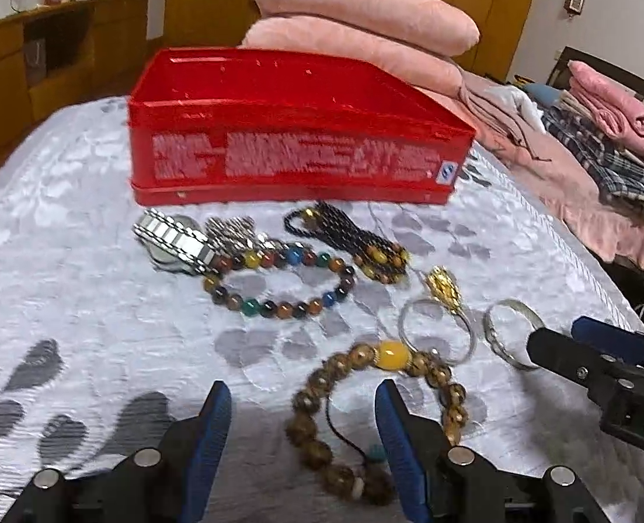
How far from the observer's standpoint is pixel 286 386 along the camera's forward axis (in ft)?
0.45

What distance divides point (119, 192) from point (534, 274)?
12.12 inches

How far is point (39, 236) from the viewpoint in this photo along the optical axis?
0.552ft

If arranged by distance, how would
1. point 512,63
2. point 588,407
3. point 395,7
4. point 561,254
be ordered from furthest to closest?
point 512,63
point 395,7
point 561,254
point 588,407

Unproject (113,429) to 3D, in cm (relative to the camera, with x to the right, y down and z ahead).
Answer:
(-7.7, 6.1, 10.6)

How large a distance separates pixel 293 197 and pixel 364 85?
0.843ft

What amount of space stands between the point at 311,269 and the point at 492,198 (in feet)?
0.74

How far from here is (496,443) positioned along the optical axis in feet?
0.44

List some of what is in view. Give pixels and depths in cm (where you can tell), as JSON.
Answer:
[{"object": "gold pendant", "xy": [442, 288], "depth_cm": 19.8}, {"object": "metal watch", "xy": [171, 243], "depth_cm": 16.9}, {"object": "yellow bead", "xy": [393, 356], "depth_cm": 15.0}, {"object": "multicolour bead bracelet", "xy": [280, 280]}, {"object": "open red tin box", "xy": [291, 137], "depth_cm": 20.8}, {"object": "dark bead string", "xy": [350, 236]}]

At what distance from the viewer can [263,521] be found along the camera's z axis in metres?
0.10

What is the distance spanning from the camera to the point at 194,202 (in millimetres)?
216

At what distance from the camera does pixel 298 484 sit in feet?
0.35

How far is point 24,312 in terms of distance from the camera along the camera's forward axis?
130 mm

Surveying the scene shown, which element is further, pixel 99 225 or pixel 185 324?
pixel 99 225

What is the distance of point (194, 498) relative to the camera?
62 millimetres

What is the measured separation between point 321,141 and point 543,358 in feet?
0.57

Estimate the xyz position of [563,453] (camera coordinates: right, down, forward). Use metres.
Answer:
(0.124, 0.092, 0.131)

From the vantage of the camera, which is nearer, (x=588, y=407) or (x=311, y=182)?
(x=588, y=407)
